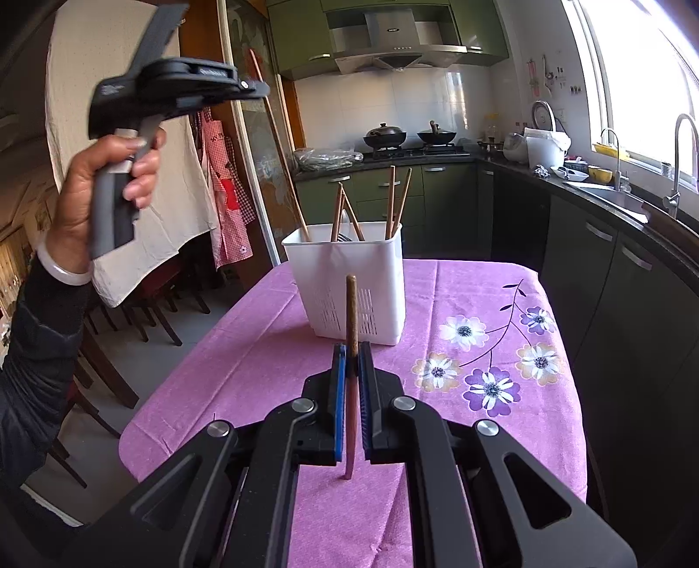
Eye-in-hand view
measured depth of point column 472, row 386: 0.28 meters
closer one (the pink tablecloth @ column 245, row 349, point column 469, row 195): The pink tablecloth @ column 245, row 349
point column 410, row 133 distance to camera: 1.94 meters
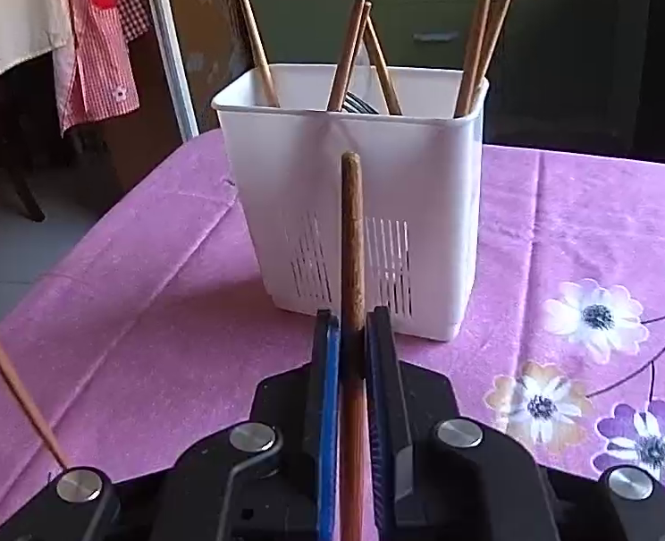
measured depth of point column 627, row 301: 0.35 meters
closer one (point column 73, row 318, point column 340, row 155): Point column 340, row 155
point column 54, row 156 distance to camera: 2.15 meters
